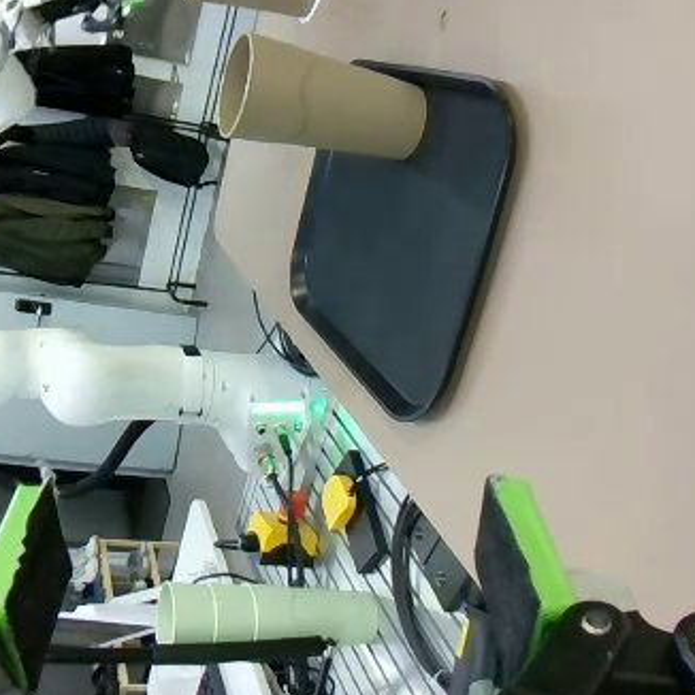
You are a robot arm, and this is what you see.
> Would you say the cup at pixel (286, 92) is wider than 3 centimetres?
Yes
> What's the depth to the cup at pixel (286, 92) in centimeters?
56.7 centimetres
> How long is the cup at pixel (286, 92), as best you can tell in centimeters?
17.0 centimetres
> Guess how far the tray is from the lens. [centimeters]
64.8 centimetres
